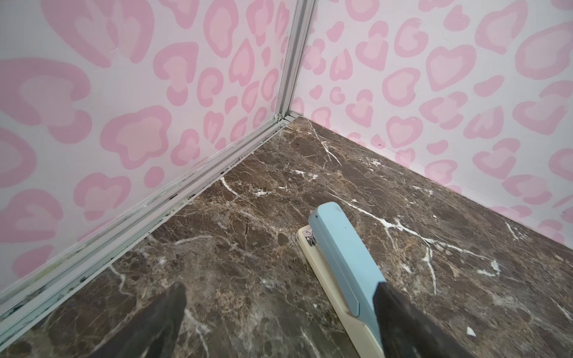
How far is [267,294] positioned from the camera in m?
0.214

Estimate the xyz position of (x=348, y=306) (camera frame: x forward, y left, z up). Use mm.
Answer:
(203, -71, -121)

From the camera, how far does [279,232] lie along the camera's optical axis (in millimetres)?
268

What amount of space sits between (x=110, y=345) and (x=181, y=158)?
0.313 metres

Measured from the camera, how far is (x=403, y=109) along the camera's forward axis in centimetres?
44.0

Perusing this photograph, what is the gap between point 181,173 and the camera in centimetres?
35.9

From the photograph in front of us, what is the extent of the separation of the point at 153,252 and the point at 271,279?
0.435 ft

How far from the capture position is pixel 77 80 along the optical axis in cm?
18.6

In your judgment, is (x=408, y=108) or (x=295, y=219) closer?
(x=295, y=219)

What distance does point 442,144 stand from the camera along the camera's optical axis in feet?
1.421

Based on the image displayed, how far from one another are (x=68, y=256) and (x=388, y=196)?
47.0 centimetres

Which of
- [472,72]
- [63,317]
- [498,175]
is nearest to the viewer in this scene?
[63,317]

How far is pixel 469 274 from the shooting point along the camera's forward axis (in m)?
0.289

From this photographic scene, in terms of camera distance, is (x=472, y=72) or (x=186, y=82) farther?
(x=472, y=72)

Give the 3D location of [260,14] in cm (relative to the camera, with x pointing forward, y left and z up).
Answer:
(35.0, 3.2, 26.8)

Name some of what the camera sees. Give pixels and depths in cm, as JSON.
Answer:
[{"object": "light-blue stapler", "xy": [338, 257], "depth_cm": 20.0}]

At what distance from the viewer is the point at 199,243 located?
0.237 meters

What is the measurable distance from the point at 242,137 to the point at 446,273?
43.6 centimetres
